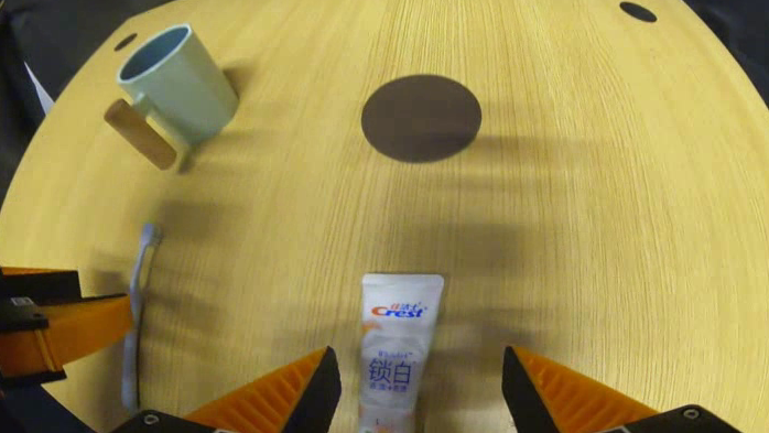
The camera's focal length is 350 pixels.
To spot the cup near the end of an edge-to-edge sweep of the photo, should the sweep begin at the right or left edge?

right

After a quarter turn to the right, which edge would the cup be closer to, the bottom or top?

top

